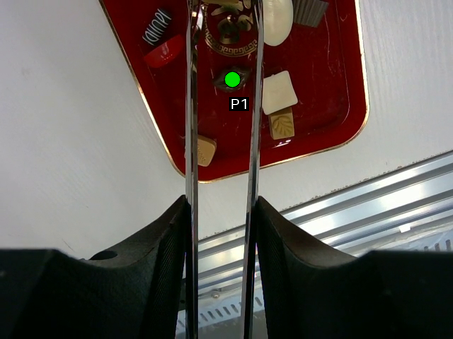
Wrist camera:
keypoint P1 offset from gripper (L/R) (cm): right 0.8
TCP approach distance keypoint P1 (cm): 11.1
